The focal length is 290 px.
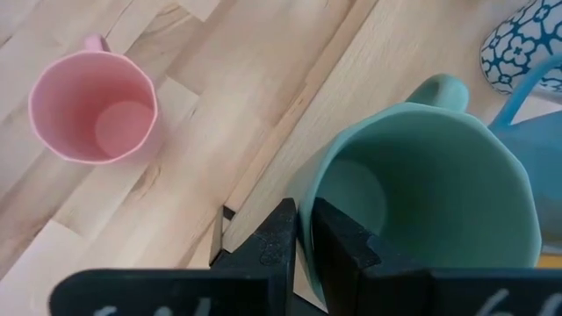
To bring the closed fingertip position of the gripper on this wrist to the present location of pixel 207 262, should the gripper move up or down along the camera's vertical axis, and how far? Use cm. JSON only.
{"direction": "down", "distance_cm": 9.8}

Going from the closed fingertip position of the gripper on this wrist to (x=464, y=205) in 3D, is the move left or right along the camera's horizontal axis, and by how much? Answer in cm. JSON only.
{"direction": "right", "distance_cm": 7.1}

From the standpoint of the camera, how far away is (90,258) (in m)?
0.290

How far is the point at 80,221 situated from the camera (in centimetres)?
29.1

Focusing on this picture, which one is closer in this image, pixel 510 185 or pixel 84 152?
pixel 510 185

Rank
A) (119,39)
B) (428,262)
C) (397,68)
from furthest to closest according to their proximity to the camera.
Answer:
1. (119,39)
2. (397,68)
3. (428,262)

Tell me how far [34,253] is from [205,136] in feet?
0.663

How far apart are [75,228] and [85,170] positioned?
0.060 m

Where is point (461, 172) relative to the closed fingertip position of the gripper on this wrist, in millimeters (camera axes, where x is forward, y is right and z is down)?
(14, 68, -12)

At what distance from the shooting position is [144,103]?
308 millimetres

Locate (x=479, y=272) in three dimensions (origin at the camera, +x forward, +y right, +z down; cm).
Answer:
(3.6, 2.5, 1.4)

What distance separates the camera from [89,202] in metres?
0.295

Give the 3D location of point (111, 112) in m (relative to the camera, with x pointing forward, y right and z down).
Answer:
(0.305, -0.181, -0.049)

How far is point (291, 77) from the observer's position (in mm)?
360

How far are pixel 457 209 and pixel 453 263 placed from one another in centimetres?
2.4

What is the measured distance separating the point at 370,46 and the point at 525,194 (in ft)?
0.509

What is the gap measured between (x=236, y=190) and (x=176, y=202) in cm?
6.8

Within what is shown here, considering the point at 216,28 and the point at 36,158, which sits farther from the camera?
the point at 216,28

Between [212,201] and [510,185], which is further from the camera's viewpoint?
[212,201]

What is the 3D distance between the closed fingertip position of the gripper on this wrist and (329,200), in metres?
0.055

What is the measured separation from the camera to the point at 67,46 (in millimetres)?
303

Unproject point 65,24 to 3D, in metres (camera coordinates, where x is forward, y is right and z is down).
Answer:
(0.304, -0.230, -0.144)

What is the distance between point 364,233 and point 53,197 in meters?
0.330

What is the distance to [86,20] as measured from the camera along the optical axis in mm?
310

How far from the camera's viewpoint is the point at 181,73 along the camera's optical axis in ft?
1.080

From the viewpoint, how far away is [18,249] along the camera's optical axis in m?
0.277

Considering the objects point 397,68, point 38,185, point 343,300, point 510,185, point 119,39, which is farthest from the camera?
point 119,39
